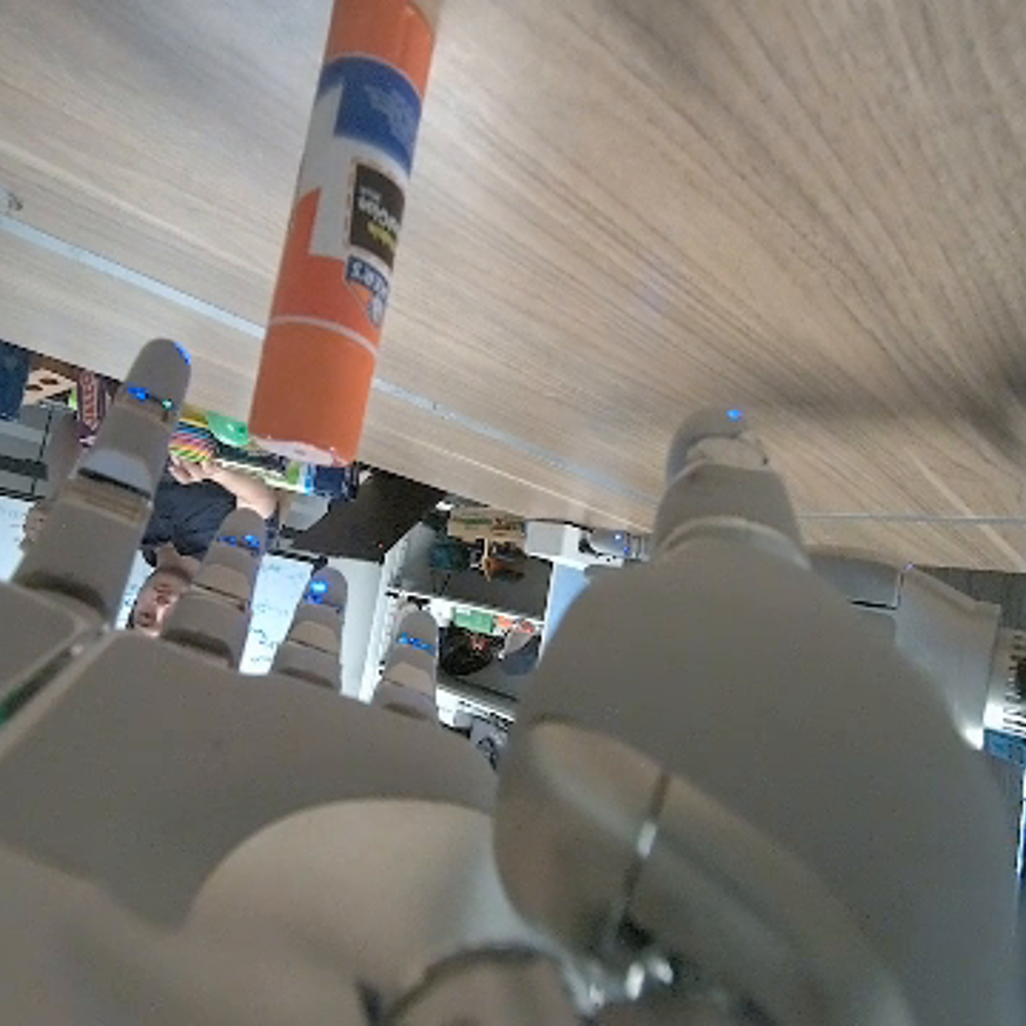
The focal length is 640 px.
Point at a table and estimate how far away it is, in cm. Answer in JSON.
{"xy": [893, 257], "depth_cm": 20.7}
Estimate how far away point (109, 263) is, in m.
0.345
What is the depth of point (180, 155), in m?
0.235
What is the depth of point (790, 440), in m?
0.390
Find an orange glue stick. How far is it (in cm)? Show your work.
Location: (343, 220)
Edges: (292, 216), (398, 237)
Span in pixels = √((398 − 292)² + (237 − 216)²) = 108 px
Real span ≈ 2.5 cm
Distance = focal length × real span / span in pixels = 640 × 2.5 / 108 = 14.8 cm
